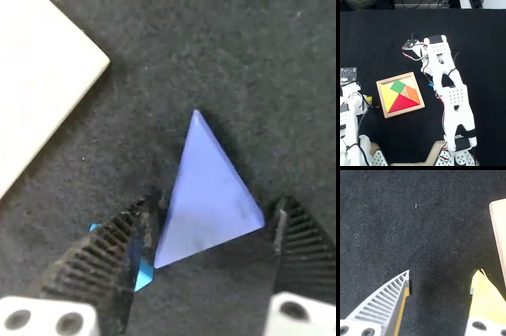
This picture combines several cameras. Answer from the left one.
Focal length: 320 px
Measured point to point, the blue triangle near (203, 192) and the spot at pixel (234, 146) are 2.0 centimetres apart.
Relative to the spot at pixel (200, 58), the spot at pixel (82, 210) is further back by 3.5 centimetres.
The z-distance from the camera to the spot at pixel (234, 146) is 10.9 centimetres.
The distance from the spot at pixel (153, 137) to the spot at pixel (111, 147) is 1.6 centimetres.
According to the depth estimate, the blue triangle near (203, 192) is 11.4 centimetres from the camera.
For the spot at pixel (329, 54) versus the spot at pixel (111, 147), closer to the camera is the spot at pixel (329, 54).
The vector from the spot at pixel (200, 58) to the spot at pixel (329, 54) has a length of 3.7 centimetres.
